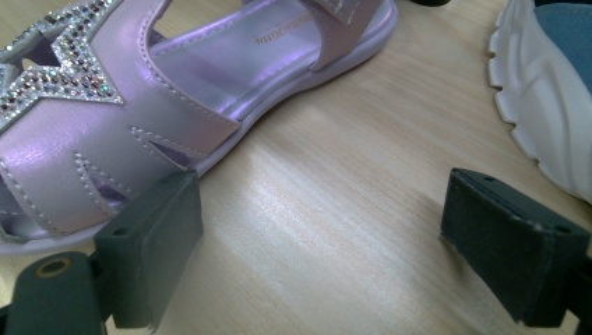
Operator: What's the distance from my viewpoint to the spot at (252, 150)?
Robot: 0.118 metres.
Operator: How far off is the spot at (305, 222) from the spot at (360, 285)?
Robot: 0.027 metres.
Operator: Please report the distance between the lens and the spot at (360, 285).
Robot: 0.094 metres.
Operator: Report the depth value at the spot at (256, 18).
Robot: 0.125 metres.
Operator: Where along the depth axis is the spot at (73, 208), counting from the camera?
Robot: 0.082 metres.
